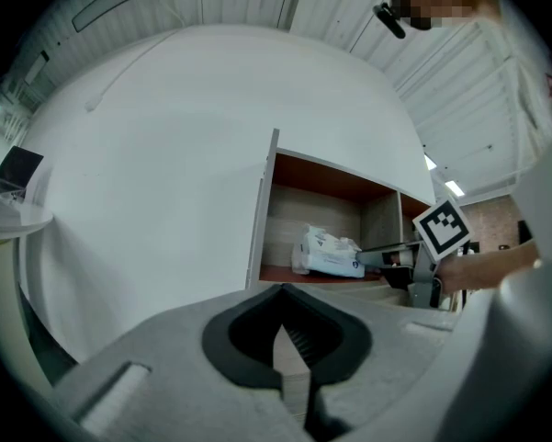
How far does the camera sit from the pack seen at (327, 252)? 0.226 m
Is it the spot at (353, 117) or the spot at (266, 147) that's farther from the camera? the spot at (353, 117)
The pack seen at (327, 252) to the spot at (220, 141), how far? 0.388 m
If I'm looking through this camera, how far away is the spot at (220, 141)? 0.344 m
